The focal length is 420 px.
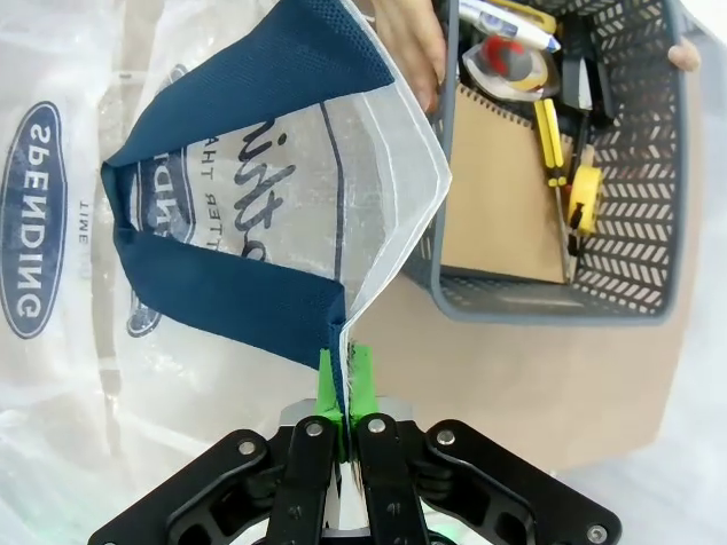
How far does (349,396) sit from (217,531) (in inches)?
2.11

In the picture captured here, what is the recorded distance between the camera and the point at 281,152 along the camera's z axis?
0.166m

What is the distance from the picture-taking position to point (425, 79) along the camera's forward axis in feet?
0.788

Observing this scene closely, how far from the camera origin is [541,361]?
0.403m

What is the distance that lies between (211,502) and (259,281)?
0.108 metres

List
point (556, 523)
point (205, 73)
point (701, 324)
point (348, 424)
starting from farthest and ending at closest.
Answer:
1. point (701, 324)
2. point (205, 73)
3. point (348, 424)
4. point (556, 523)

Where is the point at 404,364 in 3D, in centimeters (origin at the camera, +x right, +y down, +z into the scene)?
(3.7, 8.3, 36.8)

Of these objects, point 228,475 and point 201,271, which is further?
point 201,271

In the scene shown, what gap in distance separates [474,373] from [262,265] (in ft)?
0.915

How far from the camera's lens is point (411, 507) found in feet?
0.240

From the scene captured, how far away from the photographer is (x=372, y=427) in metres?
0.100

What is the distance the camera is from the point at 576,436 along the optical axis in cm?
43.2

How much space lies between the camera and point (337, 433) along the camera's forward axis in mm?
104

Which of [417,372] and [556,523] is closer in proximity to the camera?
[556,523]

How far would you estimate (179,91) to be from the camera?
6.44 inches

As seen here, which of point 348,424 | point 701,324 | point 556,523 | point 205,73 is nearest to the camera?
point 556,523

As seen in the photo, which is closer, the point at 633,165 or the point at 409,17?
the point at 409,17

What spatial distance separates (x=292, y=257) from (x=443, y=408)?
10.77 inches

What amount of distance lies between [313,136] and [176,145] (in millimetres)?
77

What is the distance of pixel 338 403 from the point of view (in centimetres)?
11.5

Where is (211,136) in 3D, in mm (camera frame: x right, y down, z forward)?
(-68, -61, 172)

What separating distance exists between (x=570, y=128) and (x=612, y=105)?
5.3 cm

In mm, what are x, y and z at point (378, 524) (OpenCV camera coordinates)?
(3, 48, 69)
